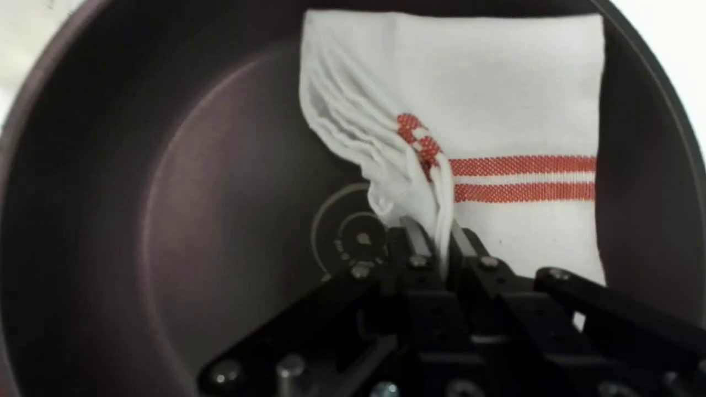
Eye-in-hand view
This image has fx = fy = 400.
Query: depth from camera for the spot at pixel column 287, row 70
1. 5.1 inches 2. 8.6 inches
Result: 2
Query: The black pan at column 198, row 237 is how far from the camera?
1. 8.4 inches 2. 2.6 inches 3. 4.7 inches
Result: 1
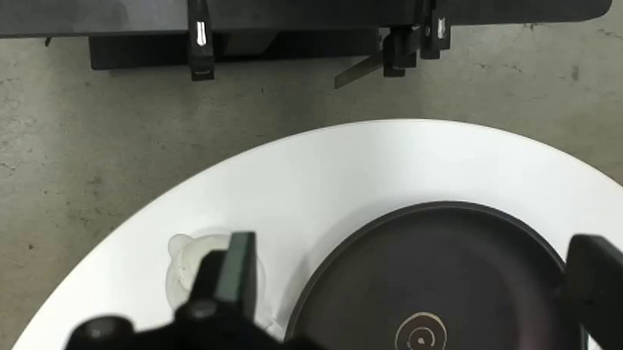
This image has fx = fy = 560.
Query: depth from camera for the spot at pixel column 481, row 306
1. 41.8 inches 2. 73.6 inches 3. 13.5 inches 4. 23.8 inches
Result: 4
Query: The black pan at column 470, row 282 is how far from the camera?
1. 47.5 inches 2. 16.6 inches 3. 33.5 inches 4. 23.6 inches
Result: 4
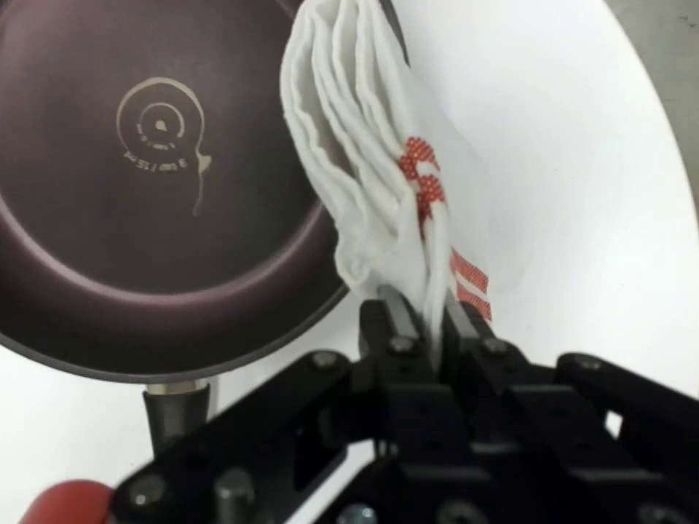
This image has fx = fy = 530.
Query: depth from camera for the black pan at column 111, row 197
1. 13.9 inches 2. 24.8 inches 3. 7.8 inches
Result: 1
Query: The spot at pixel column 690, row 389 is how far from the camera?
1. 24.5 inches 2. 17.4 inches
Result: 2
